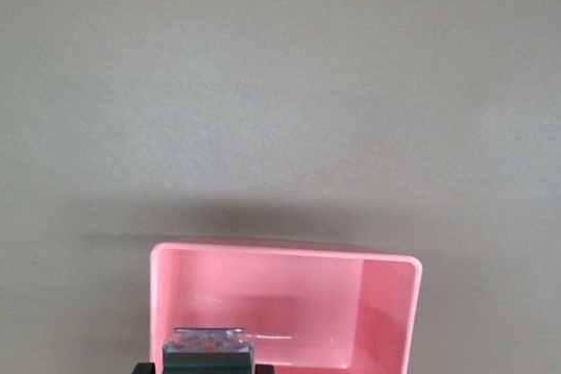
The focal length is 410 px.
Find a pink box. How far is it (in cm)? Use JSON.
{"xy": [326, 310], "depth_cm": 29.3}
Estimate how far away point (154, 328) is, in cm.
21.6
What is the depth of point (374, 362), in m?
0.27
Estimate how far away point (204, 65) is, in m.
0.27
